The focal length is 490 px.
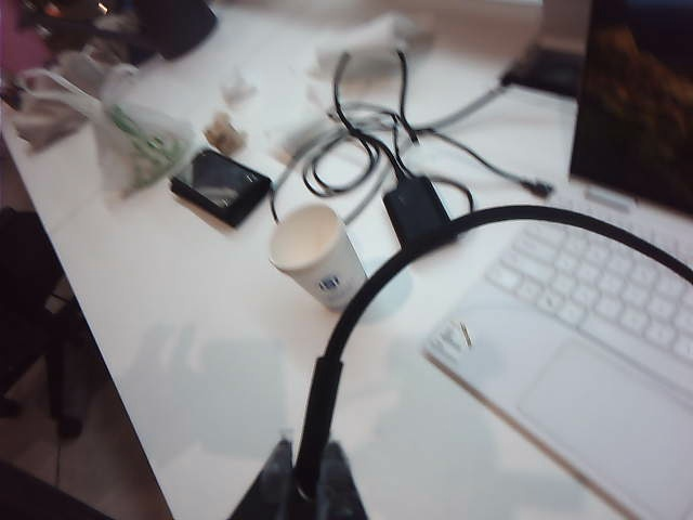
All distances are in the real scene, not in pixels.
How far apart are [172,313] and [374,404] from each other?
30.1cm

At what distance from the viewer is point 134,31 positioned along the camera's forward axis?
3.654 ft

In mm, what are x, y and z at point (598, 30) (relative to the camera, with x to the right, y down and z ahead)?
(189, -175, 381)

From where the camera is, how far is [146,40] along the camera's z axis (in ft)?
3.561

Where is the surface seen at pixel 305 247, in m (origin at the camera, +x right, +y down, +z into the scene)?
(-0.044, -0.010, 0.458)

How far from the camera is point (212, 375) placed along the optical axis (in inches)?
20.16

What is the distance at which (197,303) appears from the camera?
1.926 ft

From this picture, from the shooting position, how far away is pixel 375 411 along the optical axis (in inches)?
16.35

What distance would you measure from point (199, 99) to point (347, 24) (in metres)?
0.303

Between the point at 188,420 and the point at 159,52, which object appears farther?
the point at 159,52

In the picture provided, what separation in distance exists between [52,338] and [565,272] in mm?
1648

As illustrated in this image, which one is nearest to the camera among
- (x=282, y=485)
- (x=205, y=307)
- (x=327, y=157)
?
(x=282, y=485)

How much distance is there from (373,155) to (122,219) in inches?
16.72

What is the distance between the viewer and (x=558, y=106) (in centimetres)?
52.8

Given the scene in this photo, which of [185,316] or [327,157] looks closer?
[185,316]

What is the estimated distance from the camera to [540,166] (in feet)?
1.612

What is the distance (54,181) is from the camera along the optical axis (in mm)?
978

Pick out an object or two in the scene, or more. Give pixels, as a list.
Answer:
- thin black charger cable (357, 303)
